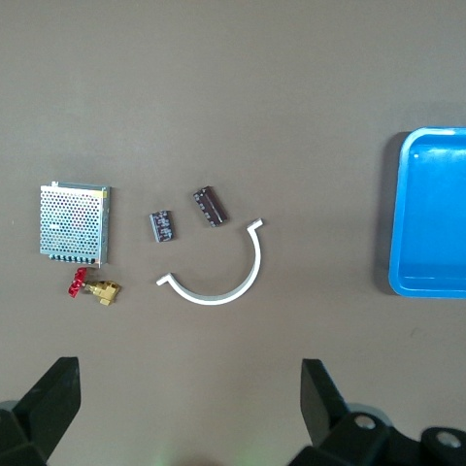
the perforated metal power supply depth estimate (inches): 23.2
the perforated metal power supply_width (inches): 4.1
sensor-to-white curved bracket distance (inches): 24.5
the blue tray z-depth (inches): 23.8
